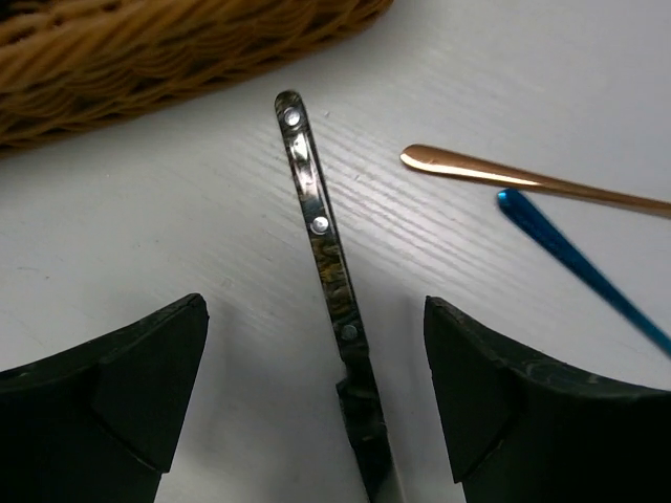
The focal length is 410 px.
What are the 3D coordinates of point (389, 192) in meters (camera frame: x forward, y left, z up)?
(0.175, -0.026, 0.027)

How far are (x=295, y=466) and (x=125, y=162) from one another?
154 millimetres

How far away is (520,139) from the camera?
0.17m

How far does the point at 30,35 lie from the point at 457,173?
0.507ft

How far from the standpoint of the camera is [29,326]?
0.612 feet

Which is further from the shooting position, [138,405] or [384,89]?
[384,89]

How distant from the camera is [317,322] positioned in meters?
0.18

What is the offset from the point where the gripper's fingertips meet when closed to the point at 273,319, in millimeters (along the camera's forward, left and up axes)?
(30, 18, -11)

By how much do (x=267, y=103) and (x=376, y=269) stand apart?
0.09m

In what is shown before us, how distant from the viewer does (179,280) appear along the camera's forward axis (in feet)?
0.60

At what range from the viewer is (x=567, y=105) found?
16.9 centimetres

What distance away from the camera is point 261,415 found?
0.18 m

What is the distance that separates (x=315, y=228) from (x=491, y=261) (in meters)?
0.07

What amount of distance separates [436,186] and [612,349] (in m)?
0.10

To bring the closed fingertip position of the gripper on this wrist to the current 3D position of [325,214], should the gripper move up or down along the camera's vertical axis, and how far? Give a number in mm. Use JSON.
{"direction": "up", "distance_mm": 34}

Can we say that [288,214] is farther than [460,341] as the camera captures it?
Yes

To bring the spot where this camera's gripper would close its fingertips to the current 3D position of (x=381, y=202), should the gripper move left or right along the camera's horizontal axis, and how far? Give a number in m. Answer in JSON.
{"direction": "right", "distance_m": 0.028}

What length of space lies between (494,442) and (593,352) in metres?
0.12

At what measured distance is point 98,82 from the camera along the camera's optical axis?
0.15m

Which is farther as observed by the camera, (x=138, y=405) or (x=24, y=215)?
(x=24, y=215)

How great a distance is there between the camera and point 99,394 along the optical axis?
0.08 meters

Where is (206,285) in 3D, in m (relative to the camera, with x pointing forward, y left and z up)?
(0.181, 0.053, -0.013)

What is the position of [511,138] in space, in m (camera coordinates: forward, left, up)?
(0.171, -0.077, 0.049)

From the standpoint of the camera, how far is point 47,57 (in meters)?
0.12

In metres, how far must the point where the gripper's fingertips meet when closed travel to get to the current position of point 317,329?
0.03
